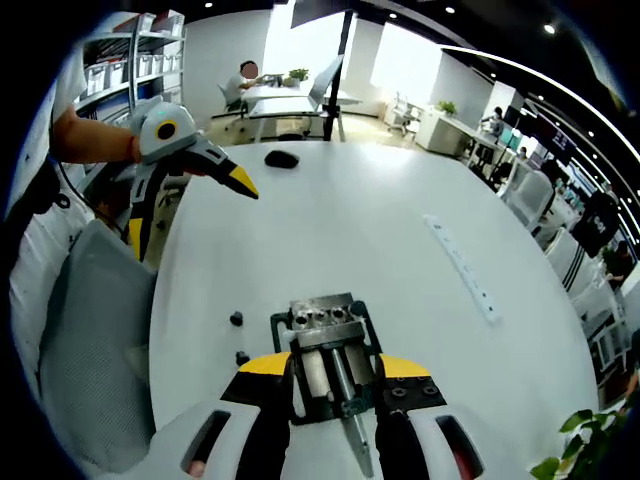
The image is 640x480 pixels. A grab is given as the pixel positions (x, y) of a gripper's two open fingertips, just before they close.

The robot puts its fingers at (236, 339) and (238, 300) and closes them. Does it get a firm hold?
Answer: Yes

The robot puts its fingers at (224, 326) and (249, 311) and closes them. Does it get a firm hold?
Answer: Yes

